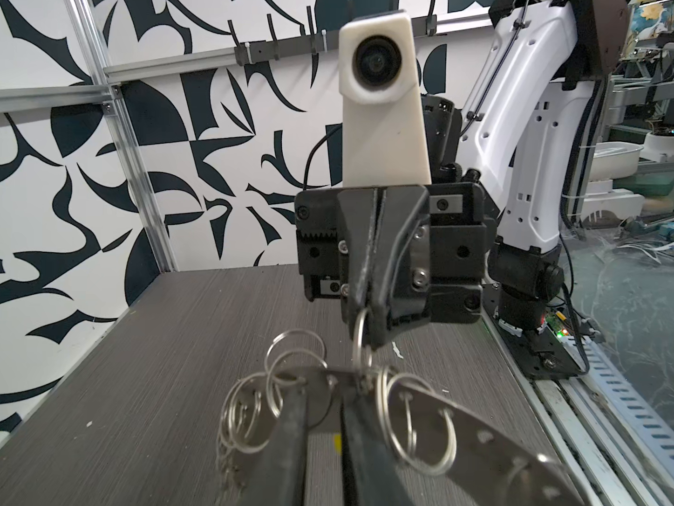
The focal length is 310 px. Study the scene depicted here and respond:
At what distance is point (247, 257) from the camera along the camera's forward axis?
0.850 m

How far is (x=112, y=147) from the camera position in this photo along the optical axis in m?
0.682

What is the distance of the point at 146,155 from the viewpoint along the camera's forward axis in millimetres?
733

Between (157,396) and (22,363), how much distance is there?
23.3 cm

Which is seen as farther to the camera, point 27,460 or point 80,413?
point 80,413

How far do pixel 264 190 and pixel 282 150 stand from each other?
0.352 feet

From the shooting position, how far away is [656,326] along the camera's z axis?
1.640 ft

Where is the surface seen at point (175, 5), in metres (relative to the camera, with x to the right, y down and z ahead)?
(-0.331, -0.474, 0.591)

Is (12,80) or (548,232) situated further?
(12,80)

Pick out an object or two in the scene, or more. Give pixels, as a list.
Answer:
- split ring [357, 350]

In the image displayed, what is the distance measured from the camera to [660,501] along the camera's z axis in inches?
12.89

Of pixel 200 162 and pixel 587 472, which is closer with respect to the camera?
pixel 587 472

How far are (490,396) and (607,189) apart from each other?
0.651 meters

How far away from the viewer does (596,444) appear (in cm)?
37.8

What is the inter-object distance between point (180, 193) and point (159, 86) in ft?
0.768

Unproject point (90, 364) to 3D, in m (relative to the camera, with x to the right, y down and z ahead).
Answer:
(-0.437, 0.182, 0.545)

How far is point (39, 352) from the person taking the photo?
1.687ft

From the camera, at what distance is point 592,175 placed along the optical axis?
2.574 ft
